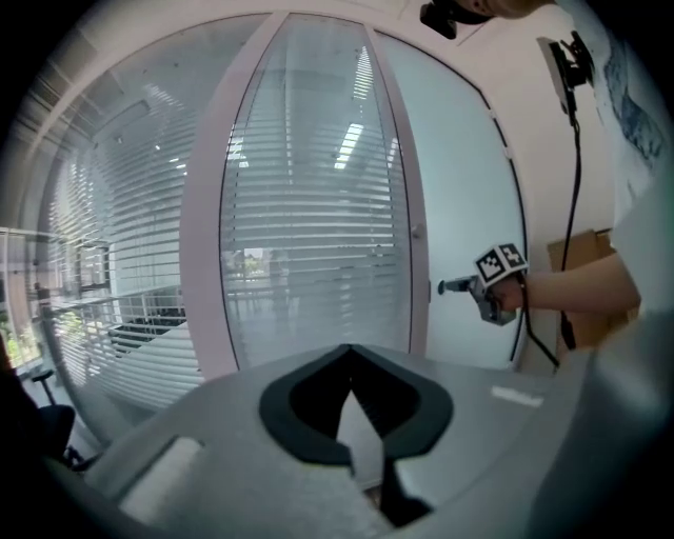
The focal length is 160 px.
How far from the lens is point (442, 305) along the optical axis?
1.247 ft

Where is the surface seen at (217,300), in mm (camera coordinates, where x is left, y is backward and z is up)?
(208, -222, -57)

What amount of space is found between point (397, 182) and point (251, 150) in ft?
1.023

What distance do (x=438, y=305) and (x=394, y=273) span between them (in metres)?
0.174

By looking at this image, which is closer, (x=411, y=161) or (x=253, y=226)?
(x=253, y=226)

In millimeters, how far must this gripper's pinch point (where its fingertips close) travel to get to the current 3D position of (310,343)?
213

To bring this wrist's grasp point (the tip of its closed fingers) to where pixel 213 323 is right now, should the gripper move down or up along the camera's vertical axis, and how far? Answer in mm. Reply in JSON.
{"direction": "down", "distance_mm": 45}

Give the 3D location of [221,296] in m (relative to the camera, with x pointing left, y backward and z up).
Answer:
(0.199, -0.224, -0.049)

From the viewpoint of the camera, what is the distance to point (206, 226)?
0.213 metres

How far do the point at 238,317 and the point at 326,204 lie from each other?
0.261m

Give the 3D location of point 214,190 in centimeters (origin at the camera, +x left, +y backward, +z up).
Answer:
(21.8, -21.3, 13.1)

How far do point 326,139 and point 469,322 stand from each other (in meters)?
0.644

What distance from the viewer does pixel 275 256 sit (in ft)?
0.868

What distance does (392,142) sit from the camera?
1.045 feet

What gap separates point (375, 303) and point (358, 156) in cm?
31.6

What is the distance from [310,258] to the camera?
28.2 cm

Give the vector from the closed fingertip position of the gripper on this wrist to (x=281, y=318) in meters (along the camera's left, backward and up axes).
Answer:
(0.118, -0.160, -0.041)

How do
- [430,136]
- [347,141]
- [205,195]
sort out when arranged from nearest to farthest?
[205,195], [347,141], [430,136]

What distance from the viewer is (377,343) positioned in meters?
0.327

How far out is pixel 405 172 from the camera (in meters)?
0.324

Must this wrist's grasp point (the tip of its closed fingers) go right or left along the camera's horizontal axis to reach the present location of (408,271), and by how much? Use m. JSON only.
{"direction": "right", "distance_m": 0.138}

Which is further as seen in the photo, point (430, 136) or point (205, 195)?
point (430, 136)

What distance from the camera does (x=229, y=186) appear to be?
228 millimetres

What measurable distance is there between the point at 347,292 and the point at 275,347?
0.174m

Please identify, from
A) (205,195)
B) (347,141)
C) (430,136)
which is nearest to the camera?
(205,195)

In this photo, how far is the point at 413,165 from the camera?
0.328 meters

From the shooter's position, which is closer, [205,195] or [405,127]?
[205,195]
